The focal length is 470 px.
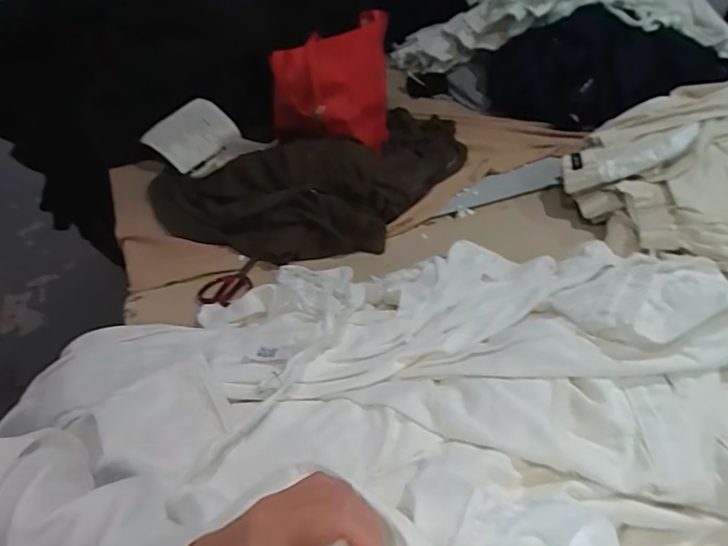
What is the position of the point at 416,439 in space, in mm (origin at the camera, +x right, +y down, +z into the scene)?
(50, 159, 451)

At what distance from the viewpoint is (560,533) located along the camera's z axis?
355mm

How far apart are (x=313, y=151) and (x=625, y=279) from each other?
2.429 ft

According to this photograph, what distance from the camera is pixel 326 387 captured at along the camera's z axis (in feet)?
1.75

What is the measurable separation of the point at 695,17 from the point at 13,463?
1.76 m

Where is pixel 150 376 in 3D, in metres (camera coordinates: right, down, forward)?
(-0.230, 0.111, 0.518)

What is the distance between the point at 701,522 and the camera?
1.353 ft

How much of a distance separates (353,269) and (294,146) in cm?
36.1

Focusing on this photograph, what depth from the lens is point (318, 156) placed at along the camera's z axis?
3.488 ft

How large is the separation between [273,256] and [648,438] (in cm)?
61.6

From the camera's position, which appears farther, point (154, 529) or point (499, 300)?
point (499, 300)

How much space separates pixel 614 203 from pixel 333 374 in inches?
27.18

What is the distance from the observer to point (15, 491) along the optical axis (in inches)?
11.43

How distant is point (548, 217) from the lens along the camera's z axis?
1.02m

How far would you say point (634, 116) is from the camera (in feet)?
3.29

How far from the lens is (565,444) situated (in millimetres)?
426

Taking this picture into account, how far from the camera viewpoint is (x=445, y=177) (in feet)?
3.63

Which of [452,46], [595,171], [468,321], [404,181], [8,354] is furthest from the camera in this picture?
[8,354]

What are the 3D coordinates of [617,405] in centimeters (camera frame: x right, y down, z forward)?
(24.0, 12.5, 44.1)

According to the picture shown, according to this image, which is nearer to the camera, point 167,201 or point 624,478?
point 624,478

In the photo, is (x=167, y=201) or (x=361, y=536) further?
(x=167, y=201)

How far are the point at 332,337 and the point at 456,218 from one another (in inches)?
20.17

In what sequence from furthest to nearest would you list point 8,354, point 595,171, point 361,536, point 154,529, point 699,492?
1. point 8,354
2. point 595,171
3. point 699,492
4. point 154,529
5. point 361,536
